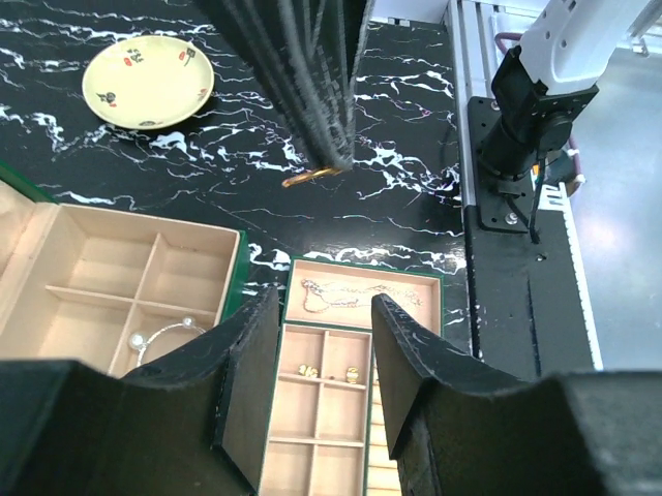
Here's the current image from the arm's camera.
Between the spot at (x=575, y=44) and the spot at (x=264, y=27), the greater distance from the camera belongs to the spot at (x=575, y=44).
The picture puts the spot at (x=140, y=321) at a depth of 14.5in.
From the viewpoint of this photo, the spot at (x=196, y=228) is 14.4in away.
